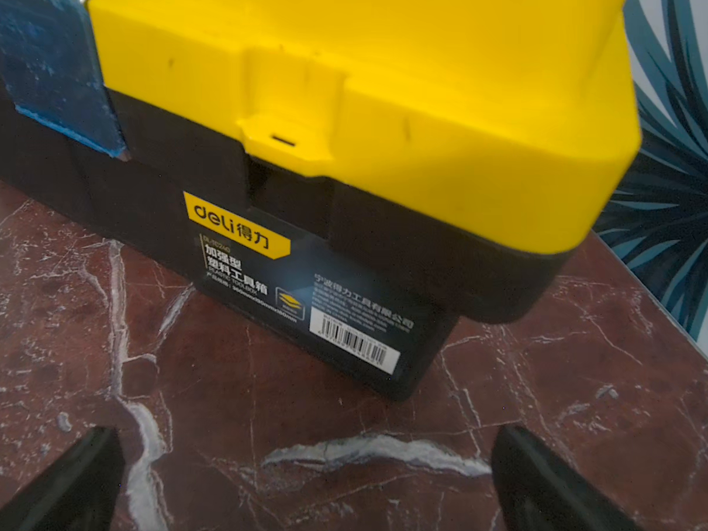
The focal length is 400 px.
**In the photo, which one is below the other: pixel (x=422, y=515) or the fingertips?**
Pixel (x=422, y=515).

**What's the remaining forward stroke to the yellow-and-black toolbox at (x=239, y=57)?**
4.7 centimetres.

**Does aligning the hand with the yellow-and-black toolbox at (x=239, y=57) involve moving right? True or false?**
False.

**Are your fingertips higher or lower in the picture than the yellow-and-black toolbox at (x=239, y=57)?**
Lower.

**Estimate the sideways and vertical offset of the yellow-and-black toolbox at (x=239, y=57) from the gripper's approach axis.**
Left: 1.8 centimetres / up: 7.7 centimetres.

